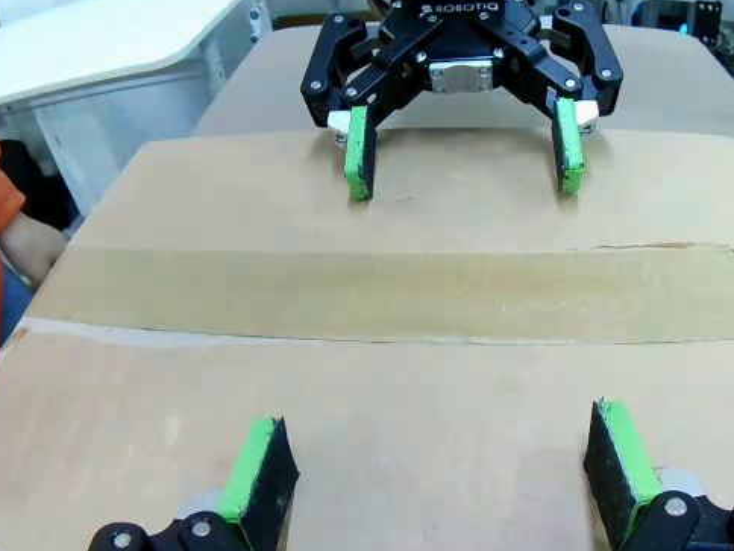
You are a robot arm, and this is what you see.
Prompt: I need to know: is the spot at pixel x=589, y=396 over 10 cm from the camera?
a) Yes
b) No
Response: a

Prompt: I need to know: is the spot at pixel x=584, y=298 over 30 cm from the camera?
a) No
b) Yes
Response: a

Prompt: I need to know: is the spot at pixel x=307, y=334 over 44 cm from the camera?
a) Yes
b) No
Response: b

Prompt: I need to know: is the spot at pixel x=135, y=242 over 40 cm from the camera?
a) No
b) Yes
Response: a

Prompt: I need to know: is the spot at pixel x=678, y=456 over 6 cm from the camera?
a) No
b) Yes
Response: b

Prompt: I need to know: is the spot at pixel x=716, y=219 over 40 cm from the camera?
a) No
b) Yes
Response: a

